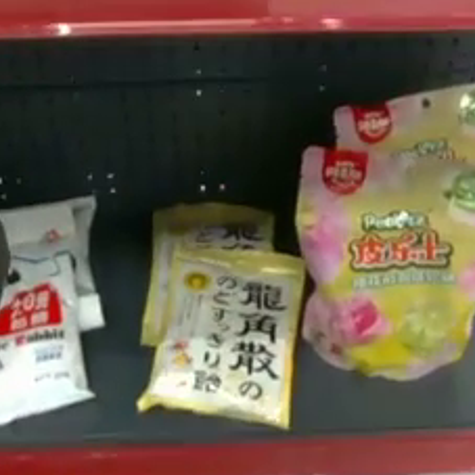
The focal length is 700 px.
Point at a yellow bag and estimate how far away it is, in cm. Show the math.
Location: (233, 298)
Edge pixels: (168, 327), (295, 342)
Size in pixels = √((295 - 168)² + (342 - 327)²) = 128 px
Real size ≈ 11.7 cm
Depth = focal length × real size / size in pixels = 700 × 11.7 / 128 = 64.0 cm
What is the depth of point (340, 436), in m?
0.596
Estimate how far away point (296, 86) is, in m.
0.695
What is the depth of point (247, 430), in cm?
59.4
